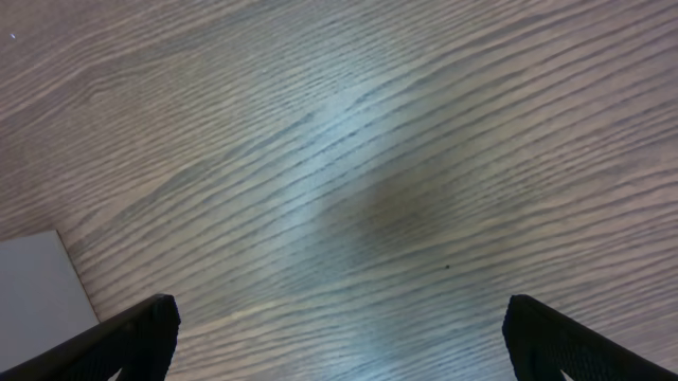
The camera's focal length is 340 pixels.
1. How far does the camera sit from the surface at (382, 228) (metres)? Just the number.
0.254
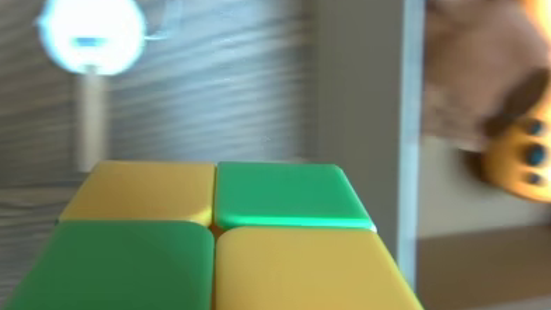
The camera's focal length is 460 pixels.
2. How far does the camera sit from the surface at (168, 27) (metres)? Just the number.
0.257
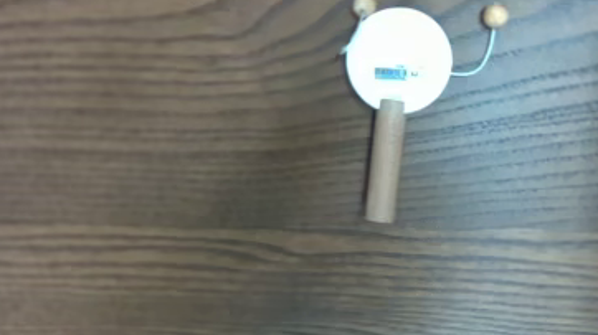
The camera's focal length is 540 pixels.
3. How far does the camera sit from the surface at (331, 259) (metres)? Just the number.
0.279
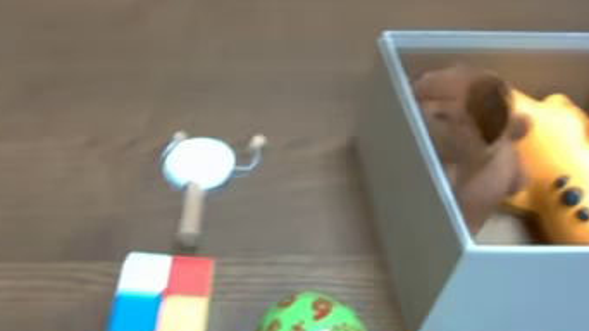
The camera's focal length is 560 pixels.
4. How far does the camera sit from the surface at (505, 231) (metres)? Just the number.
0.422
